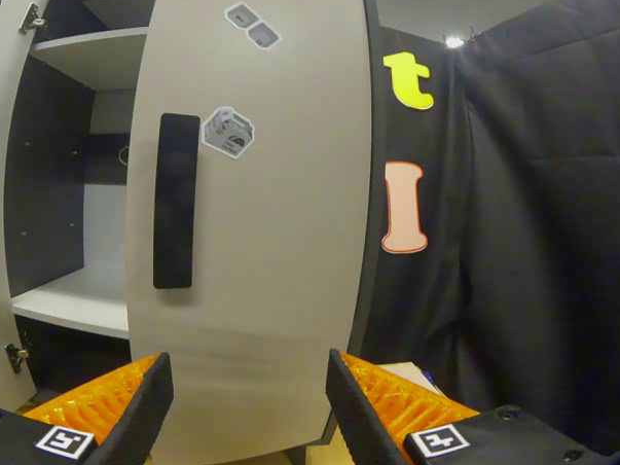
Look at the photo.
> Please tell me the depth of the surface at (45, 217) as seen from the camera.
18.4 in.
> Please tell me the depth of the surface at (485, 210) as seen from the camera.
38.9 in.
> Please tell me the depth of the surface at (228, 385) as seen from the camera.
13.4 in.
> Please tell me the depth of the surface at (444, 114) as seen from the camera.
43.4 in.
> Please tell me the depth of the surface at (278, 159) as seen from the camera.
12.9 in.
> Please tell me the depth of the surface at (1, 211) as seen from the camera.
12.9 in.
